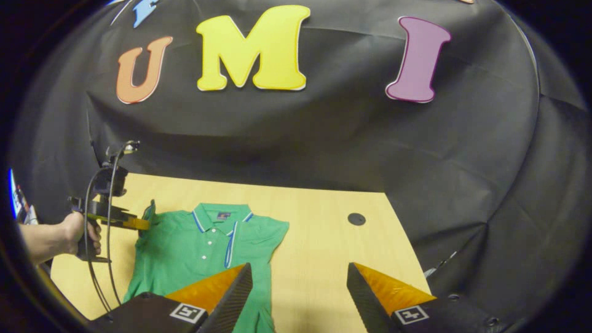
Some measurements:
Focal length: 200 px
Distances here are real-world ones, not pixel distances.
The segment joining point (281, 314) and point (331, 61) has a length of 64.3cm.
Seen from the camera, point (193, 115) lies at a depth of 57.5cm.
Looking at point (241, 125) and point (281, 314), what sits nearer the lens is point (281, 314).
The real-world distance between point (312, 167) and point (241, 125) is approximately 27.2cm.
